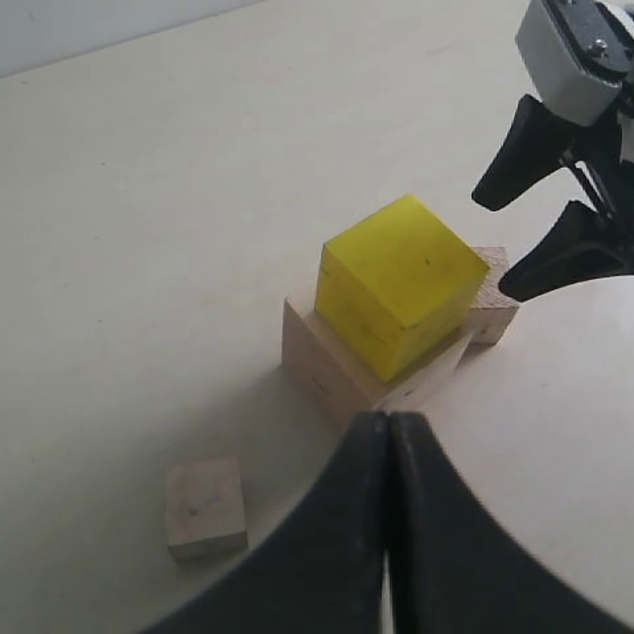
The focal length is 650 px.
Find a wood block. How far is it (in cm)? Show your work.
Location: (206, 515)
Edge pixels: (197, 462), (210, 553)
Apparent size = √((210 − 197)² + (553 − 462)²) = 92 px
Real size ≈ 4.7 cm
Depth = focal length × real size ÷ apparent size = 650 × 4.7 ÷ 92 = 33.2 cm
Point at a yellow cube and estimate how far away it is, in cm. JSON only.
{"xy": [399, 278], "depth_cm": 30.9}
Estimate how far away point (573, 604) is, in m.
0.063
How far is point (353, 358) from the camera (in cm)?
34.8
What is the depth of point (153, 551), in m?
0.358
